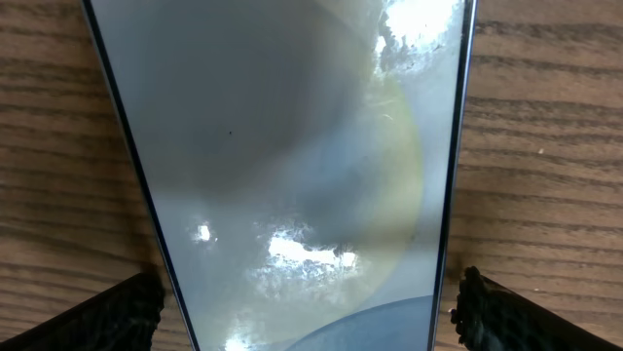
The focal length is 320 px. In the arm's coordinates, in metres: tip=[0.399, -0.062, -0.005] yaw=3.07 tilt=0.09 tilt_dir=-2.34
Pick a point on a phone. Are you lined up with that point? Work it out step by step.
Phone: at (288, 98)
Going straight down, the gripper lands at: (309, 284)
Gap right in the picture ≈ -0.006 m
Gap up in the picture ≈ 0.056 m
Picture right, in the arm's axes = (cos(yaw), sin(yaw)) = (cos(3.07), sin(3.07)) = (-0.997, 0.072)
Picture up, in the arm's axes = (-sin(yaw), cos(yaw)) = (-0.072, -0.997)
Move = gap right × picture right + gap up × picture up = -0.006 × (-0.997, 0.072) + 0.056 × (-0.072, -0.997) = (0.002, -0.056) m
Target = tip + move = (0.399, -0.062) + (0.002, -0.056) = (0.401, -0.118) m
Distance to move = √(0.002² + (-0.056)²) = 0.056 m
Lined up (within 0.02 m)? 0.056 ≥ 0.02, so no
